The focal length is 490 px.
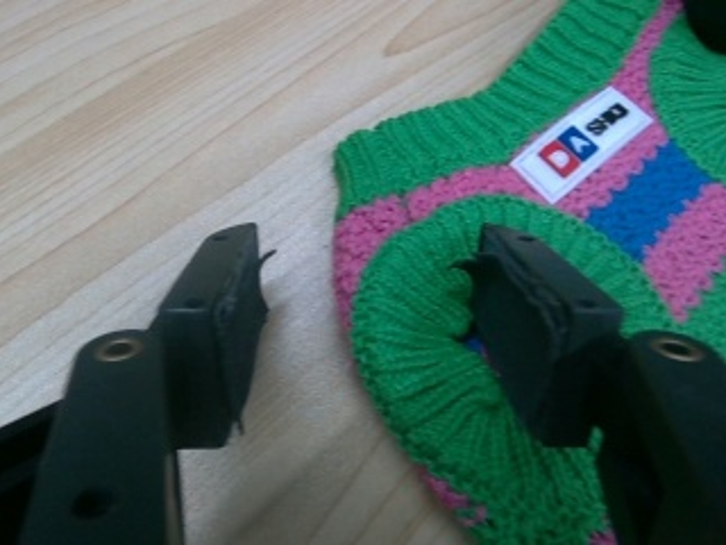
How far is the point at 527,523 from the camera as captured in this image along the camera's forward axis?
8.2 cm

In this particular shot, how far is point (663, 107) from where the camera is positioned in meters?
0.123

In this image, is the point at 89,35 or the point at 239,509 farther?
the point at 89,35

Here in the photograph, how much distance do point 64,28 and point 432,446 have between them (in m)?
0.150

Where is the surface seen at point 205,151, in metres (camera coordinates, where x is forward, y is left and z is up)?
(0.125, 0.041, 0.031)

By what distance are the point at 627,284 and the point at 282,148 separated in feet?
0.282

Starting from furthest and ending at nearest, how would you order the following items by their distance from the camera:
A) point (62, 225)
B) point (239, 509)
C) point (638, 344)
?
1. point (62, 225)
2. point (239, 509)
3. point (638, 344)

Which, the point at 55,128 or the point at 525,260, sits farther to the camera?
the point at 55,128

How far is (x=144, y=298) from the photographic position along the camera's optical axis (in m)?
0.109

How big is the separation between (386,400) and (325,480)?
0.075 feet

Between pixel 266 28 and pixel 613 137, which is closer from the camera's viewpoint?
pixel 613 137

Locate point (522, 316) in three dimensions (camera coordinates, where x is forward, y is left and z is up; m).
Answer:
(0.080, -0.025, -0.007)

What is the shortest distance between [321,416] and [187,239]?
0.052 metres

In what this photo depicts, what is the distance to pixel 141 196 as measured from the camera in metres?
0.118

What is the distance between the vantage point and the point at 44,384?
0.326ft

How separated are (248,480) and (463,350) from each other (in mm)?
49

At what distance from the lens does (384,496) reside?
0.098m

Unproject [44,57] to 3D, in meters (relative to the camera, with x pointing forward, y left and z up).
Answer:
(0.132, 0.089, 0.060)

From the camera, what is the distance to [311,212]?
0.121 m

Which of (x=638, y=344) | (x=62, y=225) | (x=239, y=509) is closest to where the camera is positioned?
(x=638, y=344)

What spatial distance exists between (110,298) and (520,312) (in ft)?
0.285

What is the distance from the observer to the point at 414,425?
8.7 centimetres

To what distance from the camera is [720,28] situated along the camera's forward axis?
0.445 feet
